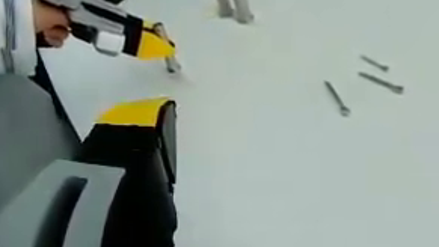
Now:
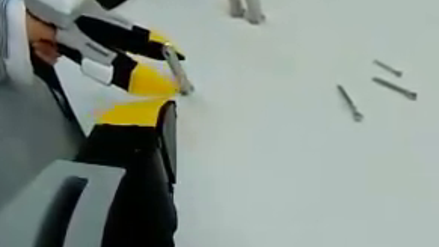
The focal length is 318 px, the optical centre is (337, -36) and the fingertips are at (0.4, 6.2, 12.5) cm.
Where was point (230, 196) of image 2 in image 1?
[224, 193]
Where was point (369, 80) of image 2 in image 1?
[356, 74]
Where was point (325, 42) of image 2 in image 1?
[312, 40]
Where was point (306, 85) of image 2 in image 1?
[295, 83]
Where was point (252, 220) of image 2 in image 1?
[246, 217]
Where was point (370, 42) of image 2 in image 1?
[357, 39]
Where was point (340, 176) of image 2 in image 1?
[330, 172]
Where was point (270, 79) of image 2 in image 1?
[259, 76]
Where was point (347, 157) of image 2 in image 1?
[337, 152]
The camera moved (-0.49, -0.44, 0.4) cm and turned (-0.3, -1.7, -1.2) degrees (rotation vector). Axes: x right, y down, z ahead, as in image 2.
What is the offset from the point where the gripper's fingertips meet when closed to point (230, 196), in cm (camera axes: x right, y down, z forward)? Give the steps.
Same point in image 1: (224, 193)
Lens distortion: too large to triangulate
Estimated depth: about 19.1 cm
Right of the camera: about -8.5 cm
Down from the camera: about 18.5 cm
Offset = (right, down, depth) - fingertips = (-8.5, 18.5, 19.1) - (0.4, 6.2, 12.5) = (-8.9, 12.3, 6.6) cm
Between the fingers? no
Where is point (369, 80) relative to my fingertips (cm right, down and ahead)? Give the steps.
Same point in image 1: (356, 74)
Lens distortion: small
Without the rotation = (356, 74) rotated by (0.3, 1.7, 1.2) degrees = (363, 73)
Parallax in y = 73 - 80 = -7 px, too small to triangulate
Estimated depth: about 31.4 cm
Right of the camera: about 3.4 cm
Down from the camera: about 12.1 cm
Offset = (right, down, depth) - fingertips = (3.4, 12.1, 31.4) - (0.4, 6.2, 12.5) = (3.0, 5.9, 18.9) cm
Between the fingers? no
